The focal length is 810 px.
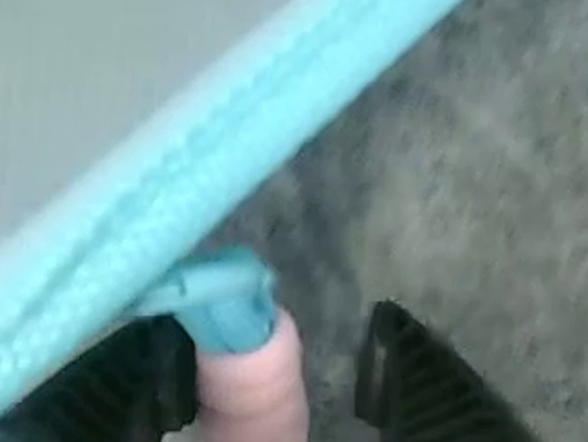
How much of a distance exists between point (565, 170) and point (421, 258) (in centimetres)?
3.2

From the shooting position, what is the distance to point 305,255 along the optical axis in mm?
144

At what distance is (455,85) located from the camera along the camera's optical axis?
0.148 meters

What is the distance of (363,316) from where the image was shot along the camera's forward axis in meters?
0.146

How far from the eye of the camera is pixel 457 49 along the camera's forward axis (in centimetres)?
14.8

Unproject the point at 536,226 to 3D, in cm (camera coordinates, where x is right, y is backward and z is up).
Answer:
(4.4, -15.1, -0.1)

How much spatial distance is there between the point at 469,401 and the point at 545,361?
44mm

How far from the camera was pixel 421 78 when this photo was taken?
0.147m

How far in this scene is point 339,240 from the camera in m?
0.145

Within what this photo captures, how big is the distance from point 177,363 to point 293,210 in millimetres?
40

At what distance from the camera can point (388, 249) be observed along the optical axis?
146 mm

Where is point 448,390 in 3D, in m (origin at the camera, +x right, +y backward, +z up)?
(0.022, -0.115, -0.024)

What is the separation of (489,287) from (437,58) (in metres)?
0.043

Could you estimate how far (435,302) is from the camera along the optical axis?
0.486 ft

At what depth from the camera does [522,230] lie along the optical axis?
0.493 ft

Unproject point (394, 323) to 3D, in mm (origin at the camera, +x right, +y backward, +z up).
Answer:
(16, -131, -16)

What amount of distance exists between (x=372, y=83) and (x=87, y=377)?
73mm

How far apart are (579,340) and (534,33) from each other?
0.057 meters
